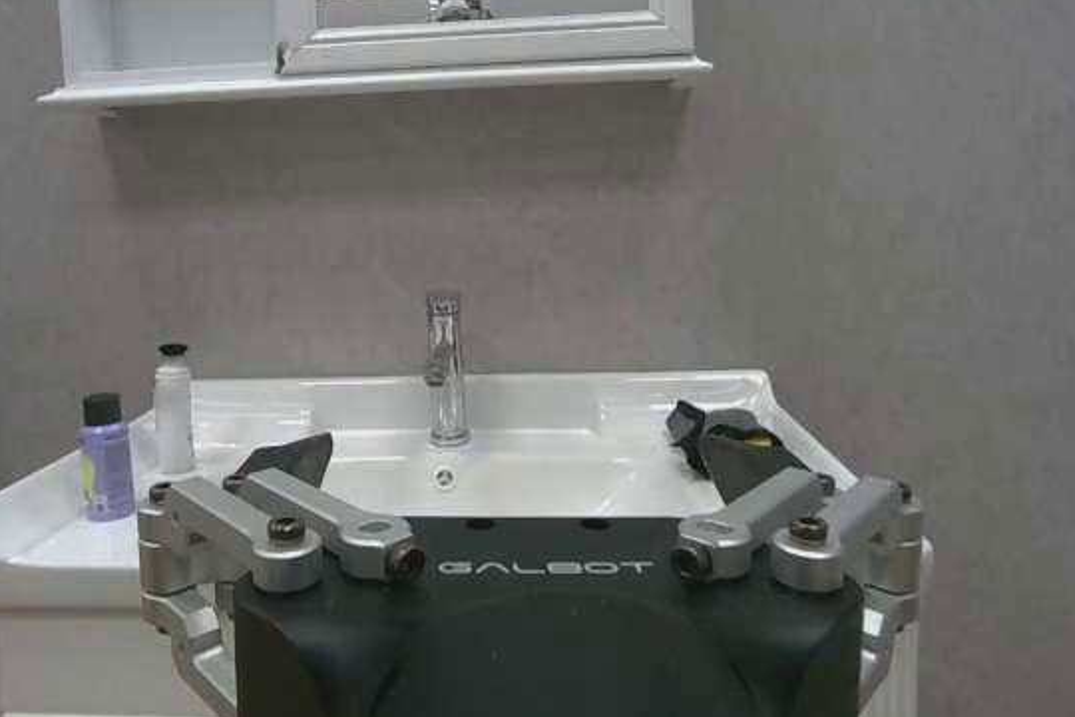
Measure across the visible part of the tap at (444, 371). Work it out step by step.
Physical span ≈ 19.1 cm
Edge pixels: (440, 293), (449, 444)
Span in the image = √((449 − 440)² + (444 − 293)²) = 151 px
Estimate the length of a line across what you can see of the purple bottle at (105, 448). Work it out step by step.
Physical span ≈ 12.4 cm
Edge pixels: (102, 393), (110, 520)
Span in the image = √((110 − 102)² + (520 − 393)²) = 127 px
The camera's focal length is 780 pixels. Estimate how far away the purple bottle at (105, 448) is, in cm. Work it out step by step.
Depth = focal length × physical span ÷ span in the image = 780 × 12.4 ÷ 127 = 76.2 cm
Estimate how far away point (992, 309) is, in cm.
97.4
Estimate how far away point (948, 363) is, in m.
0.985
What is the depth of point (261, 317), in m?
1.051
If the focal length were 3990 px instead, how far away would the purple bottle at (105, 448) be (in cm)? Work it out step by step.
Depth = focal length × physical span ÷ span in the image = 3990 × 12.4 ÷ 127 = 389.6 cm
